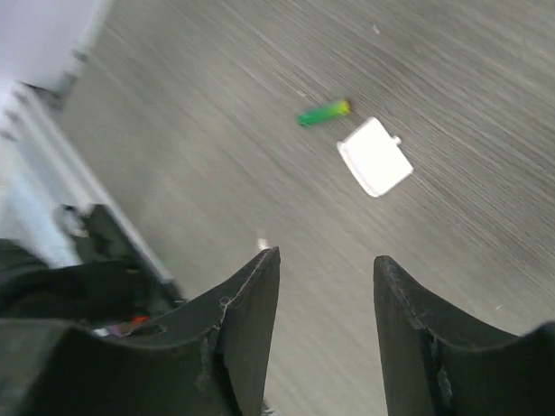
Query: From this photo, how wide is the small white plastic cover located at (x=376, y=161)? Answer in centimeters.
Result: 4.1 centimeters.
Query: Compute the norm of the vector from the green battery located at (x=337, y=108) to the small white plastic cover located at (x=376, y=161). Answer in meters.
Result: 0.049 meters.
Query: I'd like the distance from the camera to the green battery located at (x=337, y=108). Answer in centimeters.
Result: 28.7 centimeters.
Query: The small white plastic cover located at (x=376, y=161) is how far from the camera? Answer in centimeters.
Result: 28.1 centimeters.
